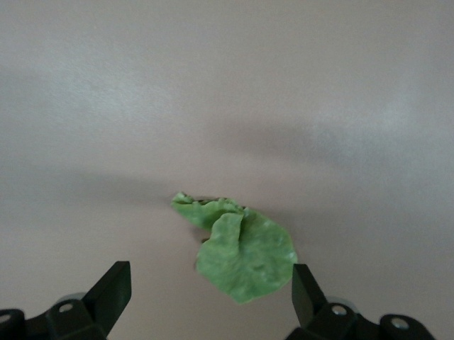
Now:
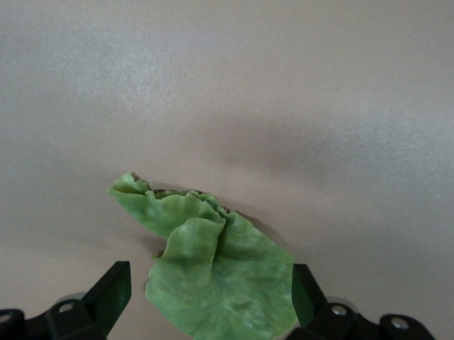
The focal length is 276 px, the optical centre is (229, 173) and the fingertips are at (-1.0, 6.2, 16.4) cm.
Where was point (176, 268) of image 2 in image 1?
[215, 249]
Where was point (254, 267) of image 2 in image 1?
[264, 240]
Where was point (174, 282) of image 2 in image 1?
[215, 257]
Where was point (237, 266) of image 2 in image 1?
[253, 241]
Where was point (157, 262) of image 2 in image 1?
[202, 246]
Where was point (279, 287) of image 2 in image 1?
[281, 251]
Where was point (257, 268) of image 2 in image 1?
[266, 241]
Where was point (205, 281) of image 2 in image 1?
[235, 254]
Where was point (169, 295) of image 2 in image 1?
[212, 266]
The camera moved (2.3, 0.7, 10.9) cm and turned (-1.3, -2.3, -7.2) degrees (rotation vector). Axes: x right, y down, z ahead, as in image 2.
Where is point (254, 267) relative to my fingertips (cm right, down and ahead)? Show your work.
Match in image 1: (264, 240)
Lens distortion: small
Corrected for the turn = (264, 240) rotated by (1.3, 2.3, 7.2) degrees = (267, 238)
Disparity in y = 238 - 267 = -29 px
Pixels from centre = 238 - 173 = 65 px
Depth = (focal length * move down - pixels from centre * move ahead) / disparity = (276 * 0.7 - 65 * 10.9) / (-29) = (193.2 - 708.5) / (-29) = -515.3 / (-29) = 17.8 cm
Right of the camera = (x - centre x) * depth / focal length = (254 - 229) * 17.8 / 276 = 1.6 cm
Down from the camera = (y - centre y) * depth / focal length = (267 - 173) * 17.8 / 276 = 6.1 cm
Offset = (right, down, depth) - fingertips = (1.6, 6.1, 17.8) - (-1.0, 6.2, 16.4) = (2.6, -0.1, 1.4) cm
Between the fingers? maybe
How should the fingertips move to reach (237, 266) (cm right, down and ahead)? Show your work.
Match in image 1: (253, 241)
Lens distortion: small
Corrected for the turn = (253, 241) rotated by (1.3, 2.3, 7.2) degrees = (256, 238)
Disparity in y = 238 - 266 = -28 px
Pixels from centre = 238 - 173 = 65 px
Depth = (focal length * move down - pixels from centre * move ahead) / disparity = (276 * 0.7 - 65 * 10.9) / (-28) = (193.2 - 708.5) / (-28) = -515.3 / (-28) = 18.4 cm
Right of the camera = (x - centre x) * depth / focal length = (237 - 229) * 18.4 / 276 = 0.5 cm
Down from the camera = (y - centre y) * depth / focal length = (266 - 173) * 18.4 / 276 = 6.2 cm
Offset = (right, down, depth) - fingertips = (0.5, 6.2, 18.4) - (-1.0, 6.2, 16.4) = (1.5, 0.0, 2.0) cm
Between the fingers? no
